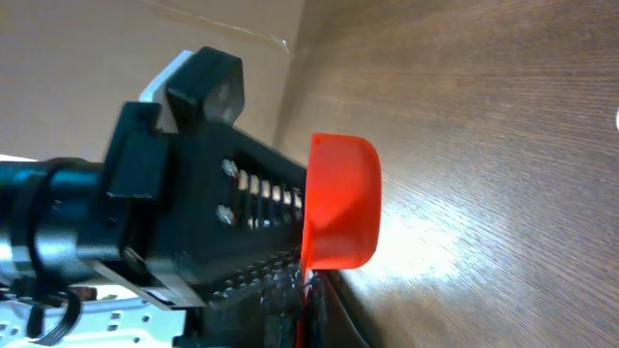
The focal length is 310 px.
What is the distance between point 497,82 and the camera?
220mm

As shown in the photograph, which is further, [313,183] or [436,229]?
[436,229]

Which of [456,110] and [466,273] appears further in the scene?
[456,110]

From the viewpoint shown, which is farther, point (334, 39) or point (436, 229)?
point (334, 39)

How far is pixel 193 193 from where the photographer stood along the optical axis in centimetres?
11.4

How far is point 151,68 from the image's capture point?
73.0cm

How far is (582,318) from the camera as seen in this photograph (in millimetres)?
154

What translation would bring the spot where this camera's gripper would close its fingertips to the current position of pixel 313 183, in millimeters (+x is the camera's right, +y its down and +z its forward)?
(2, -32, 1)

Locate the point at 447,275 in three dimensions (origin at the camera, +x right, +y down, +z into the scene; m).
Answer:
(0.106, 0.077, 0.236)

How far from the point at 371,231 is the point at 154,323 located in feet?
0.891

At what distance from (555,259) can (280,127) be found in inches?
26.97

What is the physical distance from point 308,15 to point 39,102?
2.083 ft

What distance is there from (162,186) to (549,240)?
0.653 ft

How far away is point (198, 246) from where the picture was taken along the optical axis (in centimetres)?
10.6

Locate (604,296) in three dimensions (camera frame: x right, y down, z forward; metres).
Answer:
(0.140, 0.058, 0.147)

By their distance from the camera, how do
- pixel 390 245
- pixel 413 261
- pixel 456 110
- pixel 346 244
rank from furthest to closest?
1. pixel 390 245
2. pixel 413 261
3. pixel 456 110
4. pixel 346 244

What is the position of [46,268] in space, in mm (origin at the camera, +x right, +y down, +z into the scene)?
(-102, 37, 122)

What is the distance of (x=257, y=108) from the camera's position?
2.699 ft

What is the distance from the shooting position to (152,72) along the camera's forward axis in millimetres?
733

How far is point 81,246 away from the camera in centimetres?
9.2

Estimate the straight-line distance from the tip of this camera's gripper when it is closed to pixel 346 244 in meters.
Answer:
0.018

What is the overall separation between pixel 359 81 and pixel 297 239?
344mm

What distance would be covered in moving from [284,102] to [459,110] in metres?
0.600

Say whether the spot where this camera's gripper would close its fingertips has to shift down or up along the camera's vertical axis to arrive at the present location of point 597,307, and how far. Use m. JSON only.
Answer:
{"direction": "down", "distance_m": 0.029}

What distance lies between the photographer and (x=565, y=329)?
0.524 ft

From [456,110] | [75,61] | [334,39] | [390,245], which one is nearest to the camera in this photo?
[456,110]

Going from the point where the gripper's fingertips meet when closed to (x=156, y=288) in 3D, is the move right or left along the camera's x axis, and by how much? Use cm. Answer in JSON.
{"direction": "left", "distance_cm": 5.7}
